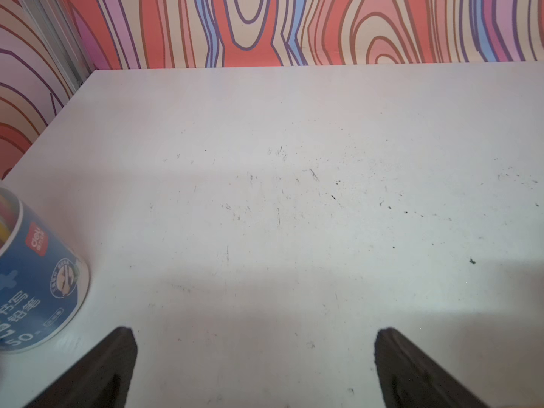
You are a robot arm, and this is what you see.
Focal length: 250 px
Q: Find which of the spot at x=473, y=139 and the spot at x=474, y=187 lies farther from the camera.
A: the spot at x=473, y=139
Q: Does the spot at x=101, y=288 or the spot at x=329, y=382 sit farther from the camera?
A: the spot at x=101, y=288
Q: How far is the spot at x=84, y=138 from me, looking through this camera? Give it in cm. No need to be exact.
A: approx. 27 cm
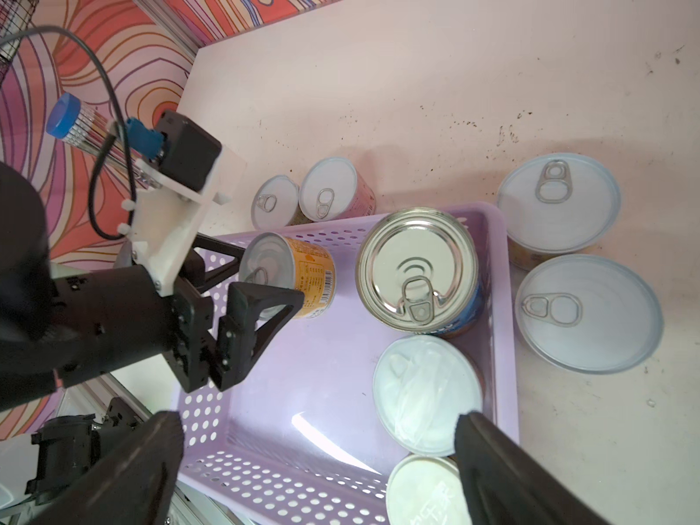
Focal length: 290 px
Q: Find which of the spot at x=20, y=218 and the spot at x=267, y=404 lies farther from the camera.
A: the spot at x=267, y=404
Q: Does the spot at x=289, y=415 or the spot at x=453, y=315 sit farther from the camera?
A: the spot at x=289, y=415
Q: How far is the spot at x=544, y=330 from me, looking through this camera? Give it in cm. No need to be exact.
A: approx. 22 cm
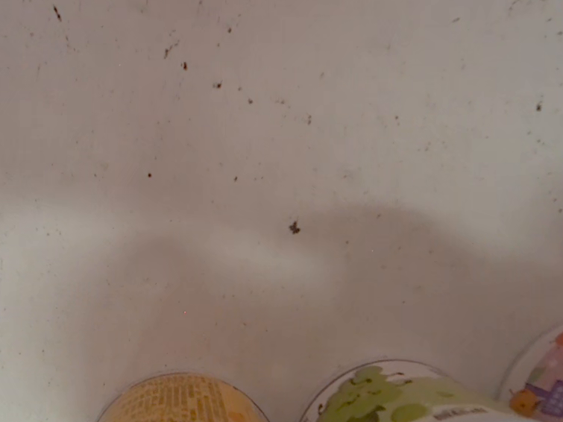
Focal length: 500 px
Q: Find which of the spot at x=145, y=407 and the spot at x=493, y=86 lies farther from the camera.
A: the spot at x=493, y=86
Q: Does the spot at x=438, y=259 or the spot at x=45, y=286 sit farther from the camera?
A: the spot at x=438, y=259
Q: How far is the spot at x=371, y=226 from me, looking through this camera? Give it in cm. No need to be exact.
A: approx. 19 cm
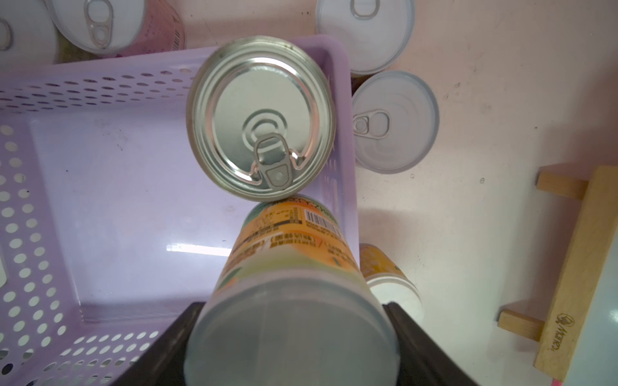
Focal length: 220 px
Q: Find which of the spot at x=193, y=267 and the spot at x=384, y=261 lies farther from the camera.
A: the spot at x=193, y=267
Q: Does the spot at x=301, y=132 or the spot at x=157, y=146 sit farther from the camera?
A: the spot at x=157, y=146
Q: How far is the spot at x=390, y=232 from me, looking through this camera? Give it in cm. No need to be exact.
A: approx. 25 cm
